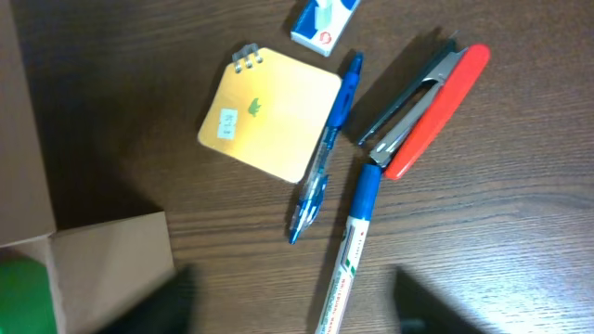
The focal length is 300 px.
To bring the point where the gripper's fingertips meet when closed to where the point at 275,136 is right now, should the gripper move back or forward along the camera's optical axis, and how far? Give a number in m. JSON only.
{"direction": "forward", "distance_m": 0.119}

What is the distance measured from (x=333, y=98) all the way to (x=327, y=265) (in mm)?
121

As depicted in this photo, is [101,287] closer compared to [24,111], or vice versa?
[24,111]

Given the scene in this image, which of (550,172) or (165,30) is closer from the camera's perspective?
(550,172)

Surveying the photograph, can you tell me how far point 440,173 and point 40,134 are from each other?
315 mm

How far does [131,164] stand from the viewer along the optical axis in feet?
0.78

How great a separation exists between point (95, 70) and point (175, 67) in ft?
0.22

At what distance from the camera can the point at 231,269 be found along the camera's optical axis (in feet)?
0.75

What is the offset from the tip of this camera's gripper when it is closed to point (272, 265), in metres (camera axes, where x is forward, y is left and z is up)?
(0.131, 0.016, -0.040)

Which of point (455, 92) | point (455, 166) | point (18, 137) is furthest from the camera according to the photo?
point (455, 166)

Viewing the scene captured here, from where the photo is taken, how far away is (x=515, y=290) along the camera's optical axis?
0.21 m

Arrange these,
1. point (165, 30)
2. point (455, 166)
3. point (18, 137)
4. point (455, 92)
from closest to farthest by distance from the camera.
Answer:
point (18, 137), point (455, 92), point (455, 166), point (165, 30)

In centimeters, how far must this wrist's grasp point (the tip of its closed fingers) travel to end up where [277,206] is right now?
13.1

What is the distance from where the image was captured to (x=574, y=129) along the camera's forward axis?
0.21 m

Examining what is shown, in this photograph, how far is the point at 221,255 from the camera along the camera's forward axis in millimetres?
229

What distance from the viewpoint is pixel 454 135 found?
21.4cm

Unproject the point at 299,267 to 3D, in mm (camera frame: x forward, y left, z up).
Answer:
(224, -4, -76)

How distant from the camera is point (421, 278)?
0.708 ft

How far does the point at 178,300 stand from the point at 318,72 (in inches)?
6.66

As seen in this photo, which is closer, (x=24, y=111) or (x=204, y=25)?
(x=24, y=111)

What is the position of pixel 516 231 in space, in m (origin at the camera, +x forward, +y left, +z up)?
(0.210, -0.156, -0.046)

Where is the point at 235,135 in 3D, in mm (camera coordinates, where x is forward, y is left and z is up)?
(215, 42, 21)

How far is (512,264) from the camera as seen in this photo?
21.0cm

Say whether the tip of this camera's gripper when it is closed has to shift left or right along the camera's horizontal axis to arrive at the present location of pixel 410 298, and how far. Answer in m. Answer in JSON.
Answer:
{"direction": "right", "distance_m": 0.032}

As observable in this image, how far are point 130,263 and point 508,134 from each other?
11.37 inches

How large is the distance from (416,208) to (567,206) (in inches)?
4.01

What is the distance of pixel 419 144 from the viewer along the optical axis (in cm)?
19.8
